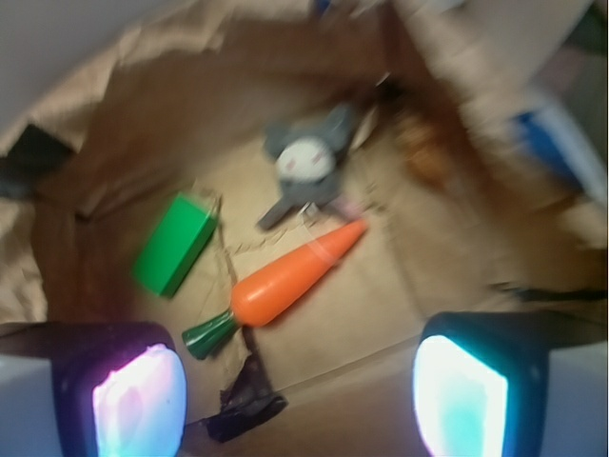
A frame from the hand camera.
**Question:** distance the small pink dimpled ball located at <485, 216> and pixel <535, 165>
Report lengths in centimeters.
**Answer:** I can't see the small pink dimpled ball here.

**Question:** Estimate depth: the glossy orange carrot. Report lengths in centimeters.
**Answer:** 19 cm

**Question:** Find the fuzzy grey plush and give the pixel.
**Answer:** <306, 161>

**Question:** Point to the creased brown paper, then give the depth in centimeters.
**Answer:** <400, 276>, 20 cm

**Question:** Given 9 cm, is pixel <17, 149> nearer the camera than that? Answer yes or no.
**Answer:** no

